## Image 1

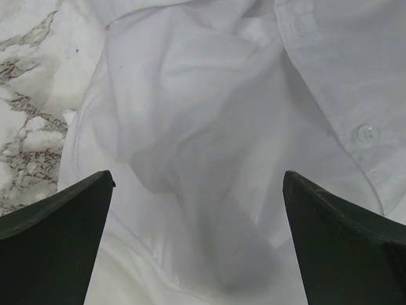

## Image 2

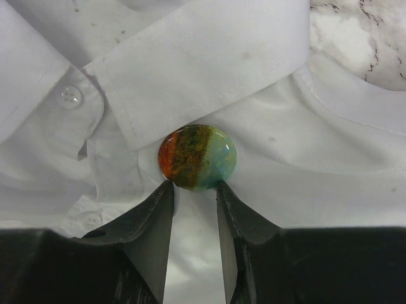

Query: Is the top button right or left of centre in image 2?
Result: Left.
